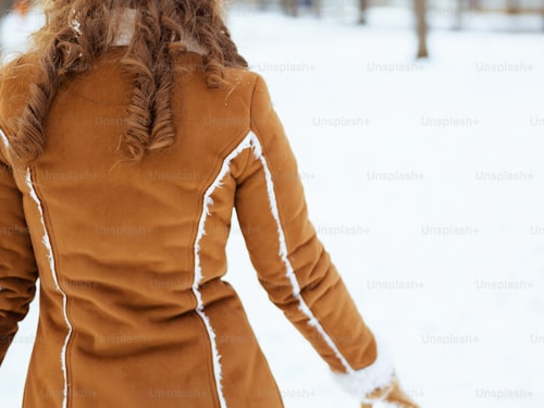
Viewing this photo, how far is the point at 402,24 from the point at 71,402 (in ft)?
134

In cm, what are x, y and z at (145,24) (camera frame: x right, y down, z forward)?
(-23, -33, 157)

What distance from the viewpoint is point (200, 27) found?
1617 mm

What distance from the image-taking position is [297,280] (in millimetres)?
1750

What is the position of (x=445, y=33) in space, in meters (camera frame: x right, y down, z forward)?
(6.47, -6.37, 30.51)

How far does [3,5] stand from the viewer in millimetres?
25008

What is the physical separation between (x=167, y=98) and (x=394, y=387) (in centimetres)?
88

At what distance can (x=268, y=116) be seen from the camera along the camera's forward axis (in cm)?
164

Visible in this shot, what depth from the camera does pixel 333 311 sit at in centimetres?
180

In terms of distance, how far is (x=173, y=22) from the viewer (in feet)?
5.13

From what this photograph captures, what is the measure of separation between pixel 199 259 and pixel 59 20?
535 millimetres

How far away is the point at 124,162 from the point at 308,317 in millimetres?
544

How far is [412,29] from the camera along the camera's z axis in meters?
34.1

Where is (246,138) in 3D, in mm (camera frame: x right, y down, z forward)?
(-48, -125, 1601)

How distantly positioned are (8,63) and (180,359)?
661 mm

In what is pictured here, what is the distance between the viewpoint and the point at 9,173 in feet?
5.45

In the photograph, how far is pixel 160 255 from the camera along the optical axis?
1.56 meters

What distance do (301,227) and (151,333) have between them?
37cm
